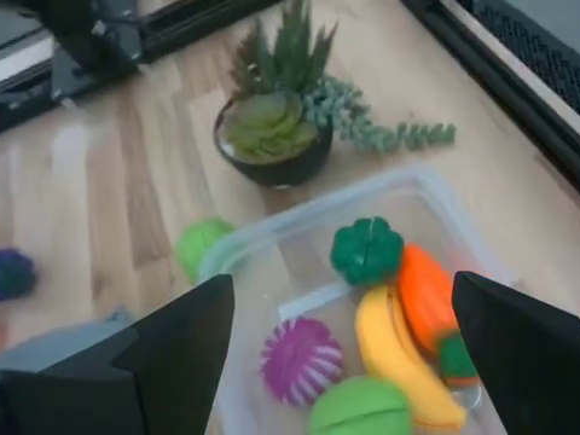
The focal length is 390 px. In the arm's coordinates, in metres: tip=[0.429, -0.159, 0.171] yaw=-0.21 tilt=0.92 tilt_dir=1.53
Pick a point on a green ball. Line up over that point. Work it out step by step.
Green ball: at (363, 406)
Where the gripper would land: (379, 375)
Gap right in the picture ≈ -0.008 m
Gap up in the picture ≈ -0.019 m
Picture right, in the arm's axes = (cos(yaw), sin(yaw)) = (cos(-0.21), sin(-0.21)) = (0.978, -0.208)
Picture up, in the arm's axes = (-sin(yaw), cos(yaw)) = (0.208, 0.978)
Move = gap right * picture right + gap up * picture up = -0.008 * (0.978, -0.208) + (-0.019) * (0.208, 0.978) = (-0.012, -0.017) m
Target = tip + move = (0.429, -0.159) + (-0.012, -0.017) = (0.417, -0.176) m
Length of the move = sqrt((-0.012)^2 + (-0.017)^2) = 0.021 m
Lined up before moving (within 0.02 m)? 0.021 >= 0.02, so no
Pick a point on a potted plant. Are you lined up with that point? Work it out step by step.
Potted plant: at (294, 104)
Where the gripper would land: (379, 375)
Gap right in the picture ≈ -0.043 m
Gap up in the picture ≈ 0.187 m
Picture right, in the arm's axes = (cos(yaw), sin(yaw)) = (cos(-0.21), sin(-0.21)) = (0.978, -0.208)
Picture up, in the arm's axes = (-sin(yaw), cos(yaw)) = (0.208, 0.978)
Move = gap right * picture right + gap up * picture up = -0.043 * (0.978, -0.208) + 0.187 * (0.208, 0.978) = (-0.003, 0.192) m
Target = tip + move = (0.429, -0.159) + (-0.003, 0.192) = (0.426, 0.033) m
Length of the move = sqrt((-0.003)^2 + 0.192^2) = 0.192 m
Lined up (within 0.02 m)? 0.192 >= 0.02, so no
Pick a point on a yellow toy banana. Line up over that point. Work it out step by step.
Yellow toy banana: at (395, 363)
Where the gripper would land: (379, 375)
Gap right in the picture ≈ 0.011 m
Gap up in the picture ≈ 0.006 m
Picture right, in the arm's axes = (cos(yaw), sin(yaw)) = (cos(-0.21), sin(-0.21)) = (0.978, -0.208)
Picture up, in the arm's axes = (-sin(yaw), cos(yaw)) = (0.208, 0.978)
Move = gap right * picture right + gap up * picture up = 0.011 * (0.978, -0.208) + 0.006 * (0.208, 0.978) = (0.012, 0.004) m
Target = tip + move = (0.429, -0.159) + (0.012, 0.004) = (0.441, -0.155) m
Length of the move = sqrt(0.012^2 + 0.004^2) = 0.013 m
Lined up before moving (within 0.02 m)? 0.013 < 0.02, so yes
